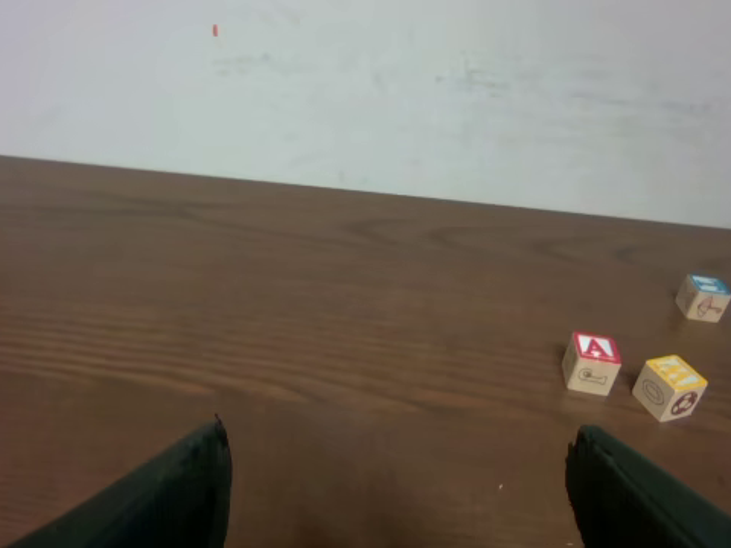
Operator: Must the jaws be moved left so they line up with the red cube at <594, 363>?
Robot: No
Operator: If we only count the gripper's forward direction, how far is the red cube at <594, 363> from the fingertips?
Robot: Approximately 20.5 cm.
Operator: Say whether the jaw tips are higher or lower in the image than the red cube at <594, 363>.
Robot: Lower.
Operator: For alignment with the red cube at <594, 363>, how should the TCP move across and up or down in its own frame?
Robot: Right 13.2 cm, down 13.0 cm.
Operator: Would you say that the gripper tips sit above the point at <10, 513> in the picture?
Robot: Yes.
